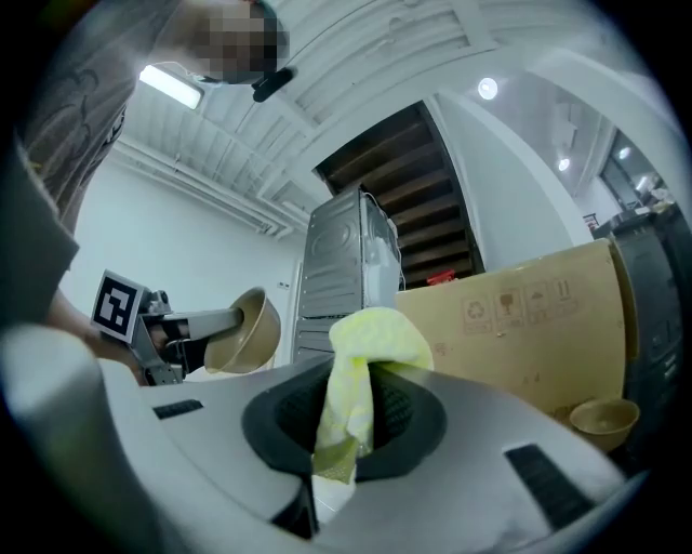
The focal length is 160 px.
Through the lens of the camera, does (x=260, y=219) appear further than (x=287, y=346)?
No

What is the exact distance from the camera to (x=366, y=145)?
1330 mm

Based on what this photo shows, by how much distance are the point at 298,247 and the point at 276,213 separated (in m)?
0.848

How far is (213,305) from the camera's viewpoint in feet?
5.339

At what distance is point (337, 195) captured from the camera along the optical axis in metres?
1.053

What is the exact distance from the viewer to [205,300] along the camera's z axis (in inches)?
61.85

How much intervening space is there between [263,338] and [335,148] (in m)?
1.652

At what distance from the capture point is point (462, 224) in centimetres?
141.6

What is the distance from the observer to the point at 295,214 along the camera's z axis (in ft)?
6.763

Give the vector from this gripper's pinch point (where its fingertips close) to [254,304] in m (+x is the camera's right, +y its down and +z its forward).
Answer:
(-0.118, -0.012, 0.098)

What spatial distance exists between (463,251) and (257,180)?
2.601 m

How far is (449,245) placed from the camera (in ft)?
5.329

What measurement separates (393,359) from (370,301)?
0.657 meters

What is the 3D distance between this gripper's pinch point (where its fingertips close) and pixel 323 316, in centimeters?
73.8

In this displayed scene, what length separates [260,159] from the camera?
1.534m

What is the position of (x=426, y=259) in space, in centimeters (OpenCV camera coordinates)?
(91.6, -17.9, 175.5)

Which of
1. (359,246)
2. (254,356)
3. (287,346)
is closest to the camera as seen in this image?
(254,356)

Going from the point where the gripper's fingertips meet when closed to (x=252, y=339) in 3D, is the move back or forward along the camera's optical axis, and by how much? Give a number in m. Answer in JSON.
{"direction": "forward", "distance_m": 0.027}

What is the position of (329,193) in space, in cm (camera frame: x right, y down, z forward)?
(-19.8, -94.5, 177.0)

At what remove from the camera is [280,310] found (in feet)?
7.648

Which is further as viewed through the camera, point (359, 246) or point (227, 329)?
point (359, 246)

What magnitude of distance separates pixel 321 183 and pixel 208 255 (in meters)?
1.641

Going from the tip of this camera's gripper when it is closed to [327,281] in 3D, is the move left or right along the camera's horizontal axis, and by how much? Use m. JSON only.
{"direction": "left", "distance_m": 0.097}

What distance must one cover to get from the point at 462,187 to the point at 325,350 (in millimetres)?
1811

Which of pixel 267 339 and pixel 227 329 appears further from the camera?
pixel 227 329

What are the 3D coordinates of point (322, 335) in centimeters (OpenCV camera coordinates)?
(-11.8, 30.5, 78.3)

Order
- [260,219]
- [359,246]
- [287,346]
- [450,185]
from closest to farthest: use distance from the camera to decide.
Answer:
[359,246] → [450,185] → [260,219] → [287,346]
